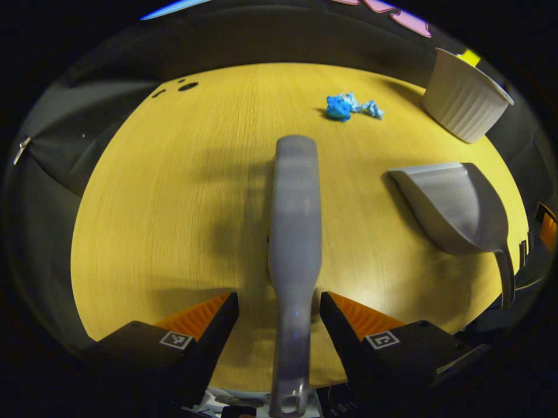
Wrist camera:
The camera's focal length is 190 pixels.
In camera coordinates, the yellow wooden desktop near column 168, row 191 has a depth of 19.0 cm.
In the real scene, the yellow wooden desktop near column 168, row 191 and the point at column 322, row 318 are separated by 21.7 cm, point to point.
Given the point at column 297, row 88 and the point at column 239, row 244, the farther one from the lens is the point at column 297, row 88.
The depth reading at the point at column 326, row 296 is 12.8 cm.
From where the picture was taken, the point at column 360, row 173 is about 20.4 cm away.
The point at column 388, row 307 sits 13.4 cm from the camera.
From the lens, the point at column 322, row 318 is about 12.3 cm away.
